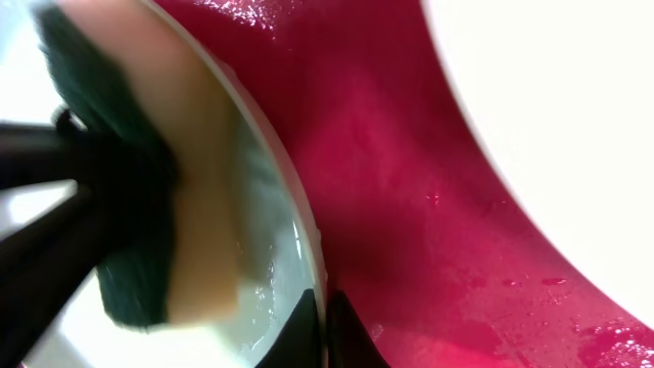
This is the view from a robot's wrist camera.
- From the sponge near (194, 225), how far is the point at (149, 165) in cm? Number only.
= 2
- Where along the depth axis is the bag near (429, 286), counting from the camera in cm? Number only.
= Not in this picture.
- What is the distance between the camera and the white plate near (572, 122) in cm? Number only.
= 7
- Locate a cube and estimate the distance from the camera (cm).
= No cube in view.
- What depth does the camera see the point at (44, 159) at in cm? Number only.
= 7
